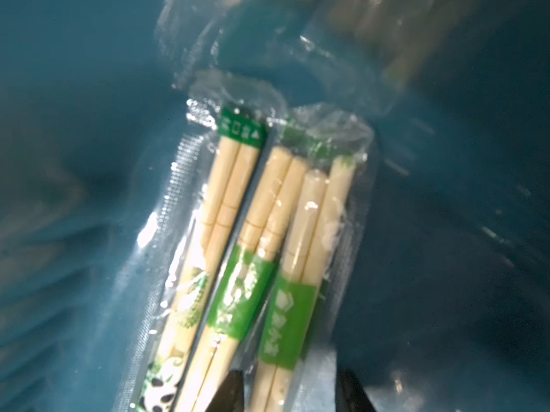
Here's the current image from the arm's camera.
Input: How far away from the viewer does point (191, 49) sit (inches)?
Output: 3.1 inches
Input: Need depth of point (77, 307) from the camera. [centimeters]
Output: 10.7 centimeters
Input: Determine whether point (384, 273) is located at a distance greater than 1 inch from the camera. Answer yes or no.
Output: yes
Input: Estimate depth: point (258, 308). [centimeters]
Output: 8.8 centimeters
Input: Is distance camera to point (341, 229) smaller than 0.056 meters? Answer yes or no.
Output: no
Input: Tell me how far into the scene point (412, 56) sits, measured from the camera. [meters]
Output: 0.070 meters
